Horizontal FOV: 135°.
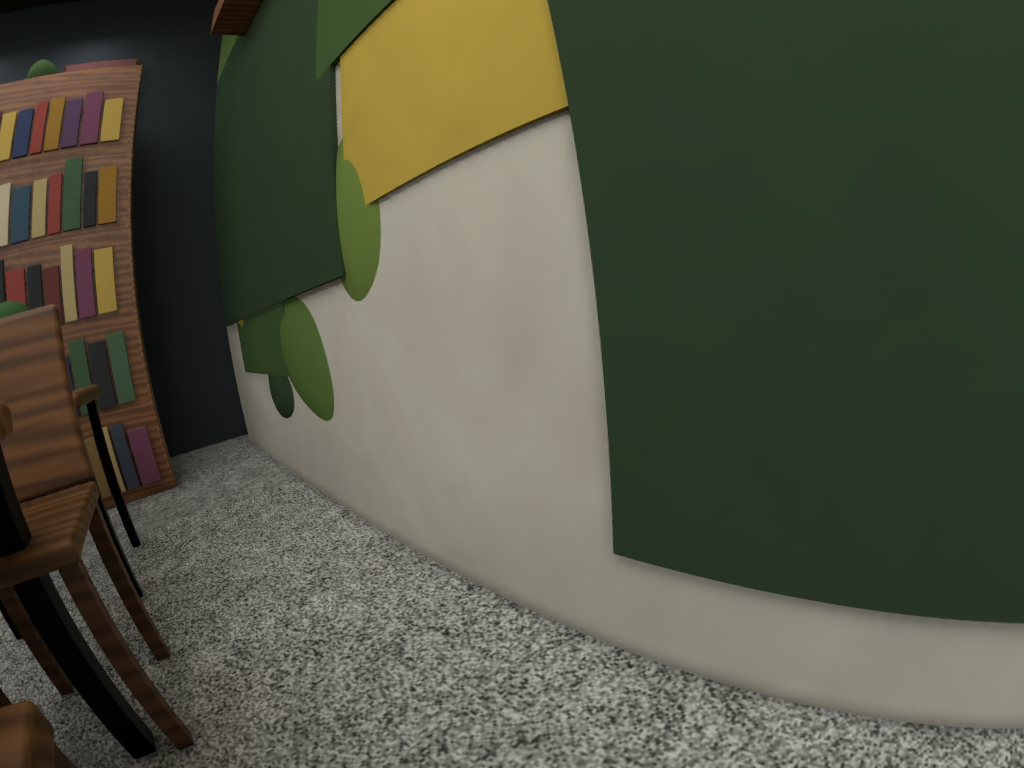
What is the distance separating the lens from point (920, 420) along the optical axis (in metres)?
0.323

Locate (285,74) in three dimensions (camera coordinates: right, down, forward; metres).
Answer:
(-0.840, -1.148, 1.171)

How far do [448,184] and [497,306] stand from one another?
26.1 cm

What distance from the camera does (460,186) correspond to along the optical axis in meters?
0.737

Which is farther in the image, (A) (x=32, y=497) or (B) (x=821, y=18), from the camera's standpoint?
(A) (x=32, y=497)

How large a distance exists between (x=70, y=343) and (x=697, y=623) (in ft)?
8.720

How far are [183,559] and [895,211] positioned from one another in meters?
1.915

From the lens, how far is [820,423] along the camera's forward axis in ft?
1.346

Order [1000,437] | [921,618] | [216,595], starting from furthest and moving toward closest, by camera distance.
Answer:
[216,595], [921,618], [1000,437]

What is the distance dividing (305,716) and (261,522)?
1014 mm

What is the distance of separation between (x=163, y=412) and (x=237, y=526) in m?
1.720

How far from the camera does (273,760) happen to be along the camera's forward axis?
1.530ft

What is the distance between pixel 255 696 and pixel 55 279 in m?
2.171

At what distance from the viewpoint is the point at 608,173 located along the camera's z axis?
20.55 inches

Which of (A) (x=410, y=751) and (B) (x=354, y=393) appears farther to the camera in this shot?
(B) (x=354, y=393)

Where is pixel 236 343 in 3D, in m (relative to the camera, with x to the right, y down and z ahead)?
(-1.712, -0.252, 2.323)

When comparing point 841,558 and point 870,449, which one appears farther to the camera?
point 841,558

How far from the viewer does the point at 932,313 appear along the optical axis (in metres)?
0.295

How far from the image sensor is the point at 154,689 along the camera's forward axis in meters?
0.437

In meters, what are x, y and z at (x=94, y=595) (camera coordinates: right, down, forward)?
(-0.643, 0.326, 0.389)

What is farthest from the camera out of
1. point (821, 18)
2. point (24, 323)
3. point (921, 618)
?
point (24, 323)

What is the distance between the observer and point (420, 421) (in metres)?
0.995

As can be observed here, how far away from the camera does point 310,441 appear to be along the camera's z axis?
1616mm
